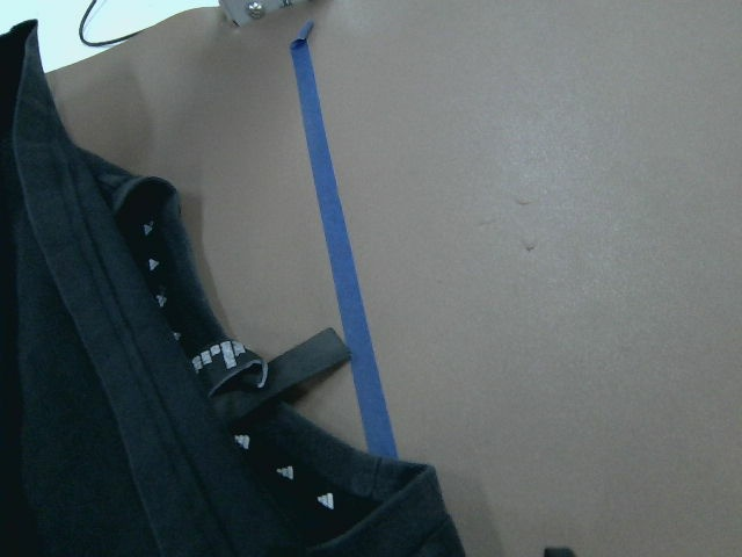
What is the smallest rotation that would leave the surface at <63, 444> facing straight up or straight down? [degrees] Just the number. 1
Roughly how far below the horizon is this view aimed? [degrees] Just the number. 61
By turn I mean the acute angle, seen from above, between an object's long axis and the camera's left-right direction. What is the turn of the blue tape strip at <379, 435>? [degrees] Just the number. 80
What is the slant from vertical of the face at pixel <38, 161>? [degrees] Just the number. 61
